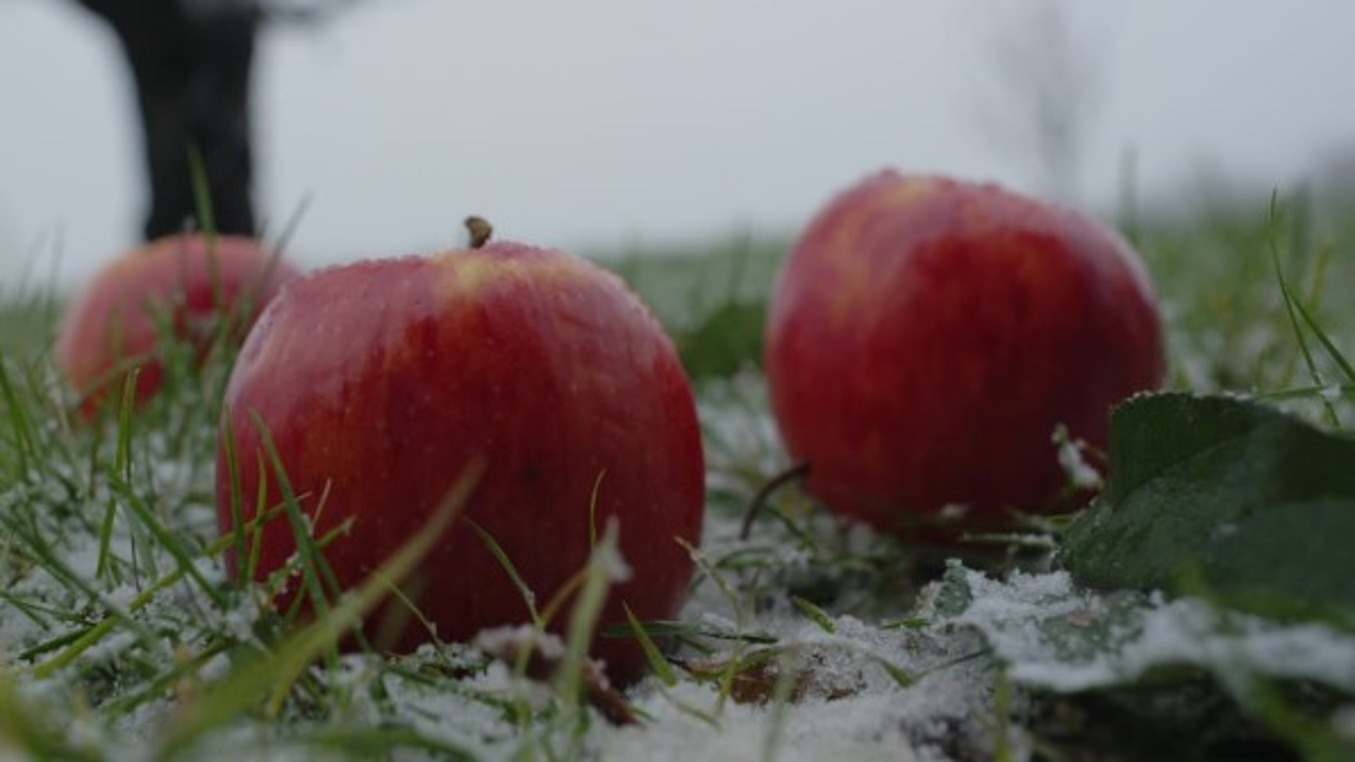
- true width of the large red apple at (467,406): 7.7cm
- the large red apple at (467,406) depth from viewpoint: 32.7cm
